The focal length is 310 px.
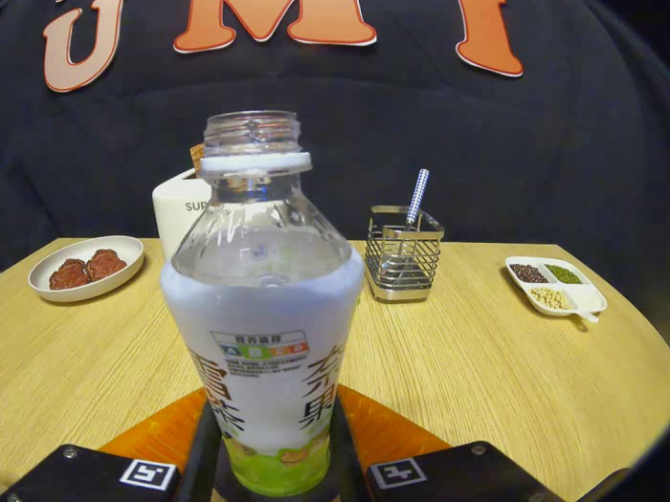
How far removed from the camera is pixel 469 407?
0.204 meters

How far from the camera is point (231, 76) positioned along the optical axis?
43.5 centimetres

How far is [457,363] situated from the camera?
25.5cm

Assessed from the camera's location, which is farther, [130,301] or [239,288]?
[130,301]

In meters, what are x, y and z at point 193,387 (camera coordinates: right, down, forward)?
(-0.109, 0.127, 0.211)

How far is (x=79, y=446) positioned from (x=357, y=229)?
20.74 inches

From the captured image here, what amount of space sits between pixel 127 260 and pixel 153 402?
298 millimetres

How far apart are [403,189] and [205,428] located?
50.3 cm

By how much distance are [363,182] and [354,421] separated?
18.23 inches

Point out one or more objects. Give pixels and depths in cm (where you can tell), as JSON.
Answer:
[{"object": "orange mat", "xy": [383, 434], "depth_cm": 9.8}, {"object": "white paper cup", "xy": [180, 209], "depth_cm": 22.8}, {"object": "wire-mesh metal holder", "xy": [404, 259]}, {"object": "striped straw", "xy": [417, 195], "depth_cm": 39.7}, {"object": "pale wooden worktop", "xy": [498, 381], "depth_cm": 22.8}]

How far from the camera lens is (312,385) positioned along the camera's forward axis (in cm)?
8.9

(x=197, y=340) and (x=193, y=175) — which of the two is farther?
(x=193, y=175)

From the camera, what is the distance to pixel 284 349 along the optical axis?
76 mm

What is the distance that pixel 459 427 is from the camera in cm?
18.6

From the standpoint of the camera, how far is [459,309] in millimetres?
341

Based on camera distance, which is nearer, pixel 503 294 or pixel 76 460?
pixel 76 460

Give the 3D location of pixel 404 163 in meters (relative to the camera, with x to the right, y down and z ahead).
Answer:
(0.122, -0.168, 0.504)

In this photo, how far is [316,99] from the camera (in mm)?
456
